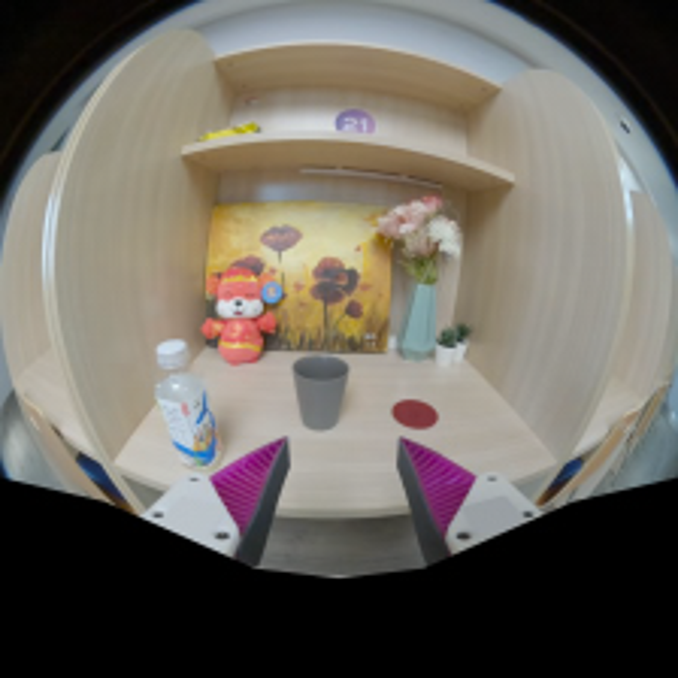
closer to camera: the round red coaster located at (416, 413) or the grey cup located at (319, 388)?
grey cup
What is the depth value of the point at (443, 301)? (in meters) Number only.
0.788
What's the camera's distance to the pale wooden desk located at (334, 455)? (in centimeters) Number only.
36.7
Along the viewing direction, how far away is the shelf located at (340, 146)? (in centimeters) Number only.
43.5
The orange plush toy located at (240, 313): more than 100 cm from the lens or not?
no
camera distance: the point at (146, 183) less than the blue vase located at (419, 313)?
yes
